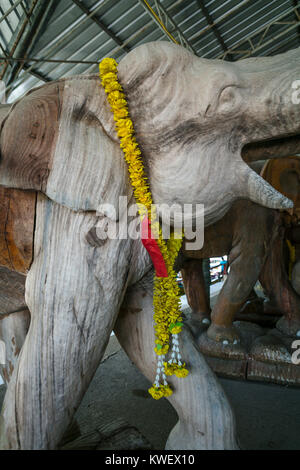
### Find the depth of the yellow flower garland at column 168, row 250.
A. 1326 mm
B. 616 mm
A.

### what depth is the red ribbon at
A. 416 mm
B. 721 mm
C. 1248 mm
D. 2161 mm
C.

### What's the z-distance of the spot at pixel column 226, row 138 from the camera?
A. 661 mm
B. 1172 mm
B.

### Give me the range from the camera to the spot at pixel column 117, row 71.
A. 153 mm
B. 302 mm
C. 1176 mm
D. 596 mm
C.

### What's the distance to the spot at pixel column 155, row 191 from the camera position?
A. 588 mm
B. 1222 mm
C. 2541 mm
B.

### Estimate how far from the lens the spot at pixel column 187, row 84 is.
A. 765 mm
B. 1142 mm
B.

